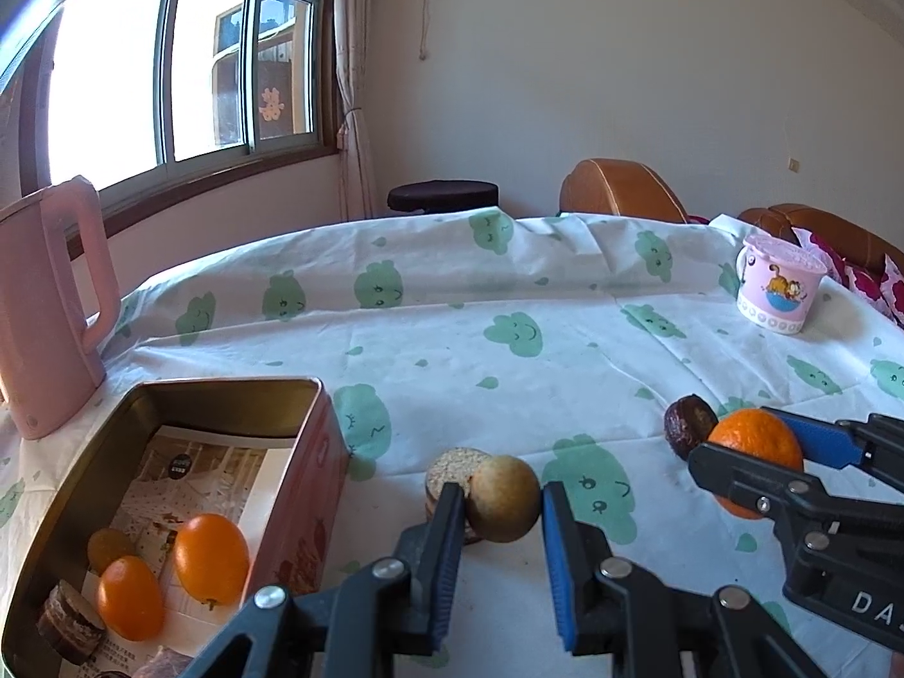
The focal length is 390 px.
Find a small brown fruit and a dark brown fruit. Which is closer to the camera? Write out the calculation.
Small brown fruit: at (504, 504), depth ≈ 11.2 cm
Dark brown fruit: at (690, 420), depth ≈ 19.4 cm
Comparison: 11.2 < 19.4
Closer to the camera: small brown fruit
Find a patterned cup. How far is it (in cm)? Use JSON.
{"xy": [779, 275], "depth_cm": 31.0}
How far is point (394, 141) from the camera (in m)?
2.013
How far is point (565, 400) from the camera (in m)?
0.239
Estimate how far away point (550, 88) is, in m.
1.789
